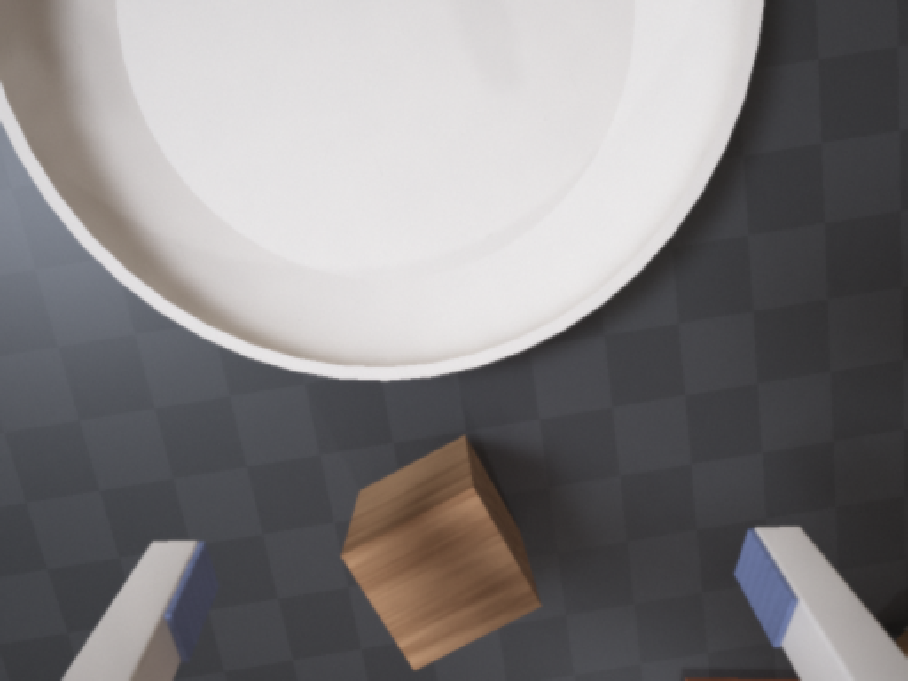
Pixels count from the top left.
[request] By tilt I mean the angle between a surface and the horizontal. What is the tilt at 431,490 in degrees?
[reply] 90
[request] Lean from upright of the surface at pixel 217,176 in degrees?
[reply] 90
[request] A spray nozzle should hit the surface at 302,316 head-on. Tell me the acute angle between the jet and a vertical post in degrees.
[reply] 30
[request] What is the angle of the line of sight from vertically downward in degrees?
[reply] 11
